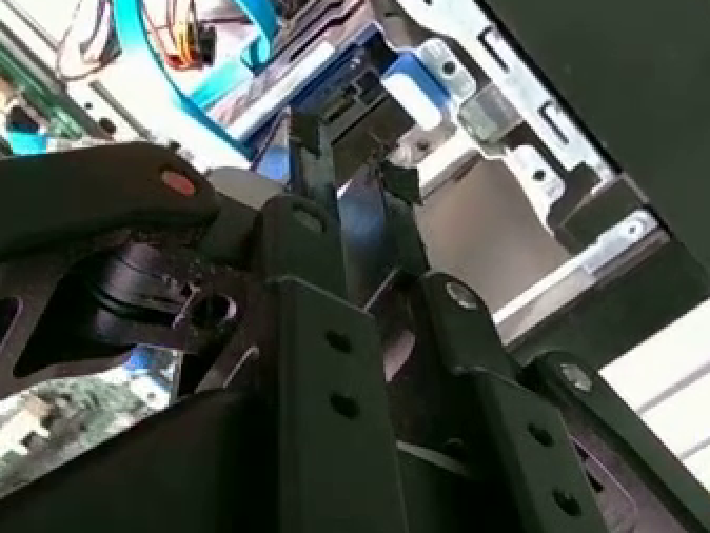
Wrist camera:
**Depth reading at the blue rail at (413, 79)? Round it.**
0.20 m

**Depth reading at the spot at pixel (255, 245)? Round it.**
0.11 m

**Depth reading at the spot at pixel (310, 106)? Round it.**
0.21 m

